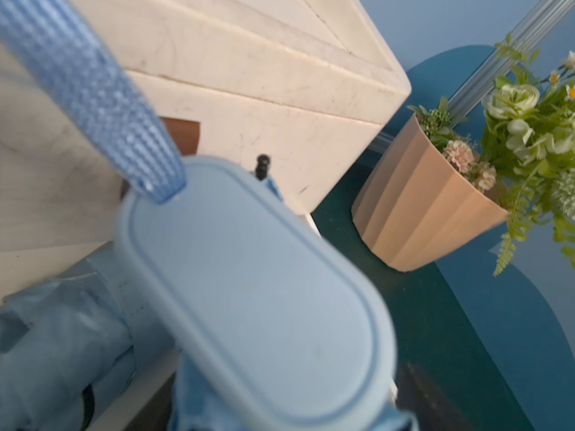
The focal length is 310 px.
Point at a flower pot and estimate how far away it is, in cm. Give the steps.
Pixel: (420, 212)
Endpoints: (372, 252), (456, 170)
Size in the image = √((456 - 372)² + (252 - 170)²) = 117 px
True size ≈ 16.1 cm
Depth = focal length · true size / size in the image = 310 · 16.1 / 117 = 42.7 cm
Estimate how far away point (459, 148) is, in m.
0.39
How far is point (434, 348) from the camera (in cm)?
41.4
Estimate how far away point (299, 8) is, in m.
0.19
